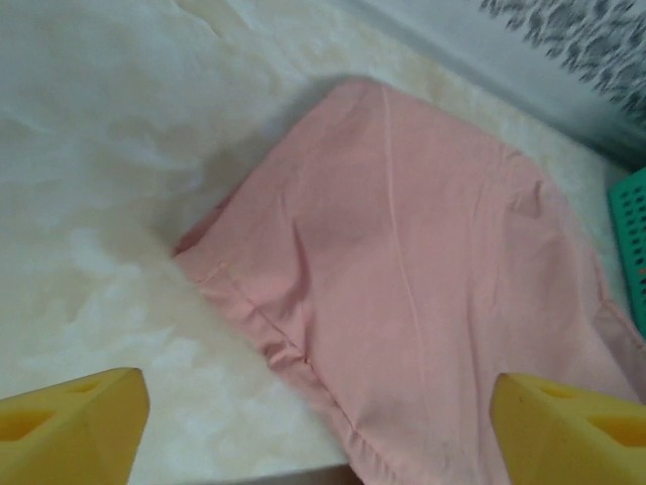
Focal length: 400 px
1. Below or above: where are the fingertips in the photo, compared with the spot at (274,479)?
Above.
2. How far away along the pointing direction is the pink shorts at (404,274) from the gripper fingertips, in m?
0.164 metres.
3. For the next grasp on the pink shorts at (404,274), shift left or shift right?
Right.
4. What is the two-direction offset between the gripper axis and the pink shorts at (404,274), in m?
Right: 0.057 metres, down: 0.063 metres.
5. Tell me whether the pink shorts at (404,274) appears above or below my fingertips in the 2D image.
Above.
